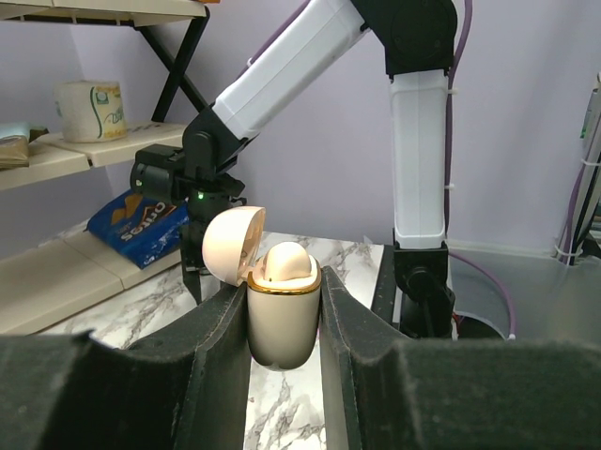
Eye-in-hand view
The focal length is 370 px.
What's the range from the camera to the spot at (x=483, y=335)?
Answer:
0.079 metres.
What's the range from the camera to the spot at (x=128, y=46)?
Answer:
0.760 metres.
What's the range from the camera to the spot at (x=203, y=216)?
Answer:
0.464 metres.
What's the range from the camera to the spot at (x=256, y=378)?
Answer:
0.445 metres.
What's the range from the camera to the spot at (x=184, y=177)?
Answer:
0.453 metres.
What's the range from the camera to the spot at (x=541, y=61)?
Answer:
0.583 metres.
